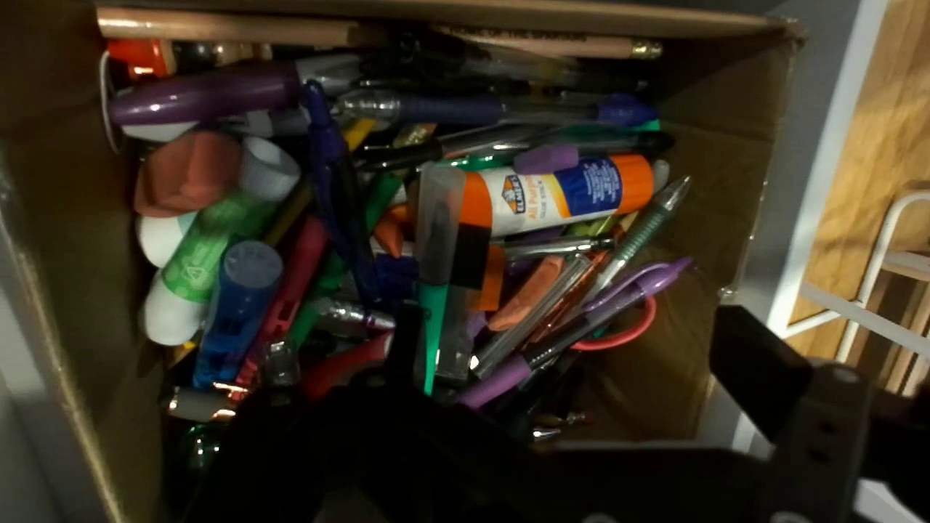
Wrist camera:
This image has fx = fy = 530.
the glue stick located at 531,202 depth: 20.3 cm
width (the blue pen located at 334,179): 1.4 cm
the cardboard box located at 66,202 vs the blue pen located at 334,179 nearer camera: The cardboard box
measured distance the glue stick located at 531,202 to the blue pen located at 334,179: 7.7 cm
